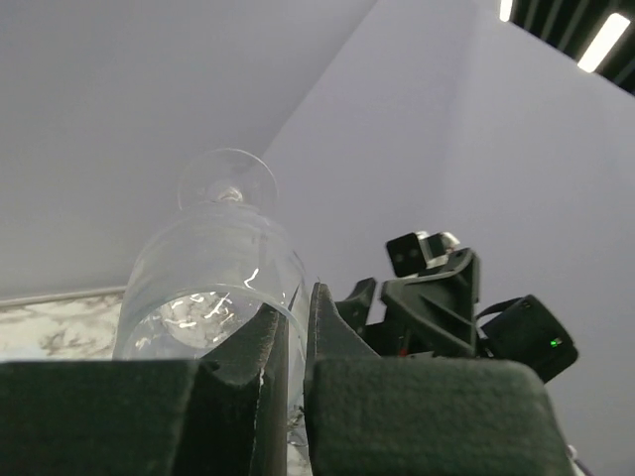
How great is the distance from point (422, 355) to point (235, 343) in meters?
0.251

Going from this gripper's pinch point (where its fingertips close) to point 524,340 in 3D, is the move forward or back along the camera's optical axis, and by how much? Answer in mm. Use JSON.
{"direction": "forward", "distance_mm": 185}

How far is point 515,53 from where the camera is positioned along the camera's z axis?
2.381ft

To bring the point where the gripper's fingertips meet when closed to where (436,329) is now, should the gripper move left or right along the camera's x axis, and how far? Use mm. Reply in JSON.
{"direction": "right", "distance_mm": 83}

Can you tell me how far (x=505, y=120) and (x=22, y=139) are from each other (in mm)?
784

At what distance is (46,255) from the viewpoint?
2.225 ft

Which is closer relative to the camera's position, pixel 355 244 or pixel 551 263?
pixel 551 263

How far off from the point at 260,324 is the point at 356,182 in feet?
2.519

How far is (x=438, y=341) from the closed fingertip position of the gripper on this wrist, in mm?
145

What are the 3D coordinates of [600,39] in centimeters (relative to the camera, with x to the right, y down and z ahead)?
(189.1, -137.7, 260.0)

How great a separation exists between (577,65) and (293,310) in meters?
0.809

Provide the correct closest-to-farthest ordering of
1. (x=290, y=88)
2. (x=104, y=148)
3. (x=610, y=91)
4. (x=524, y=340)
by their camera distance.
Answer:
1. (x=524, y=340)
2. (x=104, y=148)
3. (x=610, y=91)
4. (x=290, y=88)

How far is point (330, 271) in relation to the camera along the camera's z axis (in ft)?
2.861

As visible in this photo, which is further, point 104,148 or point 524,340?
point 104,148

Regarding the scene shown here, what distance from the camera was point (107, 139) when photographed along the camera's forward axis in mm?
606

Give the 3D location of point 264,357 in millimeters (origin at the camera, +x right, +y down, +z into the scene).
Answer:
(-12, 23, 79)

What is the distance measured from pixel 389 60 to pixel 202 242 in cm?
80.5

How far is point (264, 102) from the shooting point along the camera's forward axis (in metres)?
0.820

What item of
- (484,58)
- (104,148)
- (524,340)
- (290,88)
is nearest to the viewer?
(524,340)

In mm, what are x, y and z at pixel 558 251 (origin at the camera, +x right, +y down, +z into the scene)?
(428, 15, 695)

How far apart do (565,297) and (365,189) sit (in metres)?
0.428

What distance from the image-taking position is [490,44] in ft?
2.435

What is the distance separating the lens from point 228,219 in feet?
0.502

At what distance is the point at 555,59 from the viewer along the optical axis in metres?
0.700

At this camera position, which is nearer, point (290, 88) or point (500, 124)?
point (500, 124)

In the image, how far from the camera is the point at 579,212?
0.681m

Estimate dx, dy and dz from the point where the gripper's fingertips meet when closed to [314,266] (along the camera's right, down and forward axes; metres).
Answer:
(-0.009, 0.034, 0.739)
